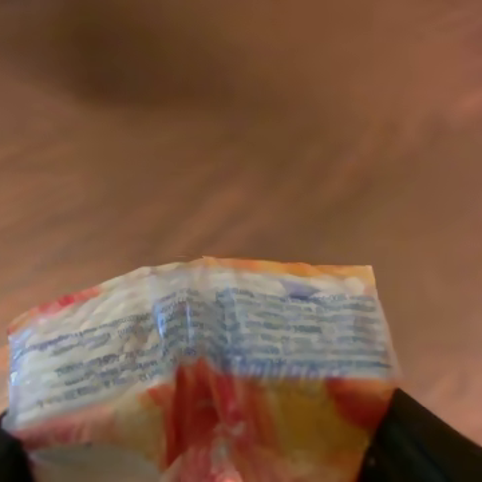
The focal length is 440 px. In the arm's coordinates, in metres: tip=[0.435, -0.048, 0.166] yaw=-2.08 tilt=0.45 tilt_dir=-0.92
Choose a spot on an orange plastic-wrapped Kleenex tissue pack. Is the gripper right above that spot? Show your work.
Orange plastic-wrapped Kleenex tissue pack: pixel (204, 370)
Where the gripper would land: (197, 398)
Gap right in the image ≈ -0.004 m
Gap up in the image ≈ 0.015 m
Image right, in the arm's axes = (cos(yaw), sin(yaw)) = (cos(-2.08), sin(-2.08)) = (-0.487, -0.873)
Image up, in the arm's axes = (-sin(yaw), cos(yaw)) = (0.873, -0.487)
Move = gap right × image right + gap up × image up = -0.004 × (-0.487, -0.873) + 0.015 × (0.873, -0.487) = (0.015, -0.004) m
Target = tip + move = (0.435, -0.048) + (0.015, -0.004) = (0.450, -0.052) m
Length of the move = √(0.015² + (-0.004)²) = 0.016 m
Lined up (within 0.02 m)? 0.016 < 0.02, so yes
